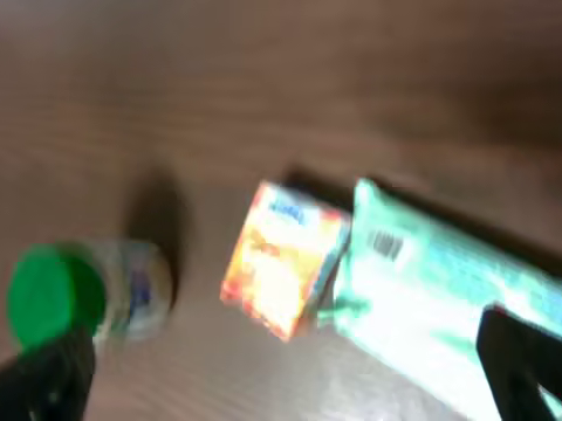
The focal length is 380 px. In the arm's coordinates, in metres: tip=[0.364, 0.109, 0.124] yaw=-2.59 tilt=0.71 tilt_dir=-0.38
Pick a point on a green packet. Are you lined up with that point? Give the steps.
Green packet: at (422, 275)
Spot straight below the gripper: (375, 301)
Error right in the image ≈ 0.023 m
Error up in the image ≈ 0.014 m
Image right, in the arm's axes = (cos(yaw), sin(yaw)) = (cos(-2.59), sin(-2.59)) = (-0.852, -0.524)
Image up, in the arm's axes = (-sin(yaw), cos(yaw)) = (0.524, -0.852)
Move = error right · image right + error up · image up = 0.023 · (-0.852, -0.524) + 0.014 · (0.524, -0.852) = (-0.012, -0.024) m
New position = tip + move = (0.364, 0.109) + (-0.012, -0.024) = (0.352, 0.085) m
Length of the move = √((-0.012)² + (-0.024)²) = 0.027 m
Lined up (within 0.02 m)? 0.027 ≥ 0.02, so no
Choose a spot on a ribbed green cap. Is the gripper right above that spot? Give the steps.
Ribbed green cap: at (57, 288)
Spot straight below the gripper: (375, 301)
Error right in the image ≈ -0.166 m
Error up in the image ≈ 0.003 m
Image right, in the arm's axes = (cos(yaw), sin(yaw)) = (cos(-2.59), sin(-2.59)) = (-0.852, -0.524)
Image up, in the arm's axes = (-sin(yaw), cos(yaw)) = (0.524, -0.852)
Move = error right · image right + error up · image up = -0.166 · (-0.852, -0.524) + 0.003 · (0.524, -0.852) = (0.143, 0.084) m
New position = tip + move = (0.364, 0.109) + (0.143, 0.084) = (0.507, 0.193) m
Length of the move = √(0.143² + 0.084²) = 0.166 m
Lined up (within 0.02 m)? 0.166 ≥ 0.02, so no
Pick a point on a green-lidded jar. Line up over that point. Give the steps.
Green-lidded jar: at (90, 284)
Spot straight below the gripper: (375, 301)
Error right in the image ≈ -0.154 m
Error up in the image ≈ 0.005 m
Image right, in the arm's axes = (cos(yaw), sin(yaw)) = (cos(-2.59), sin(-2.59)) = (-0.852, -0.524)
Image up, in the arm's axes = (-sin(yaw), cos(yaw)) = (0.524, -0.852)
Move = error right · image right + error up · image up = -0.154 · (-0.852, -0.524) + 0.005 · (0.524, -0.852) = (0.134, 0.076) m
New position = tip + move = (0.364, 0.109) + (0.134, 0.076) = (0.498, 0.185) m
Length of the move = √(0.134² + 0.076²) = 0.154 m
Lined up before the move (within 0.02 m)? 0.154 ≥ 0.02, so no
